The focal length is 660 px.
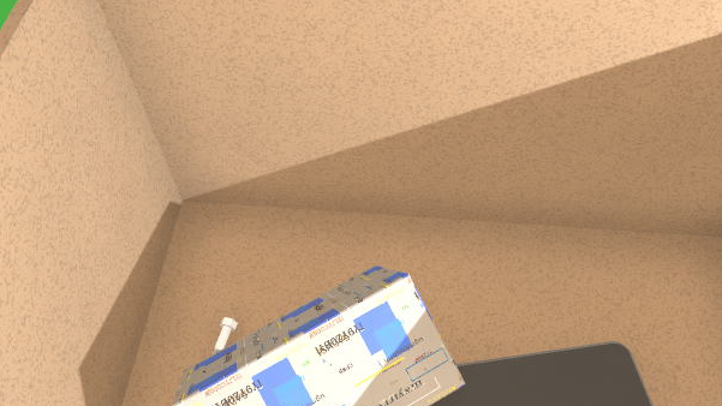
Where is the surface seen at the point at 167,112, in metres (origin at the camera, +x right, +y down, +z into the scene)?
(-0.120, -0.056, 0.402)

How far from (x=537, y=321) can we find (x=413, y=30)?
0.20m

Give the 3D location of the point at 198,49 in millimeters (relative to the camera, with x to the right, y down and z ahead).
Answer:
(-89, -84, 357)

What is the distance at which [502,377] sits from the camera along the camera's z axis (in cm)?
39.4

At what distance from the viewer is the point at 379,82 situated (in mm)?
365

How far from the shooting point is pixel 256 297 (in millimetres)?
436

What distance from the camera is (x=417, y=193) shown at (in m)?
0.45

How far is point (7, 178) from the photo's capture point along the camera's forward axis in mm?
267

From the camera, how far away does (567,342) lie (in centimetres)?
41.5

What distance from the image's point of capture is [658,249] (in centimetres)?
45.2

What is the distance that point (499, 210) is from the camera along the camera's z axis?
0.46 meters

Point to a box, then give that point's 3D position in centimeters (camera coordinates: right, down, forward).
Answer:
(314,387), at (-2.2, 8.7, 30.7)
